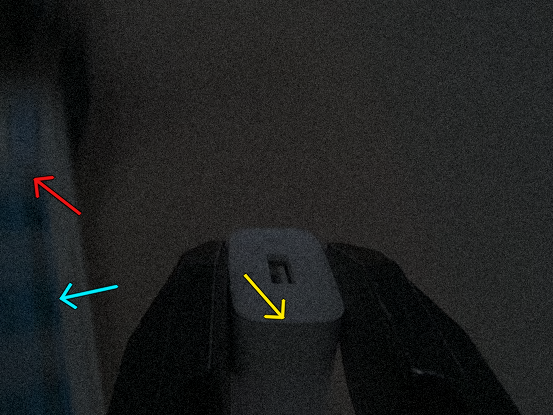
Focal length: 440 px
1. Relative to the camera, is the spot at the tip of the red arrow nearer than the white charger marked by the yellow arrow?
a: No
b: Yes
a
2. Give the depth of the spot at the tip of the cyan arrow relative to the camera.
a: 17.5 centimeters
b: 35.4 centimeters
a
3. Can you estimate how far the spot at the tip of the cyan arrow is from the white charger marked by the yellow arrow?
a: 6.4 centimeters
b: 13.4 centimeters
b
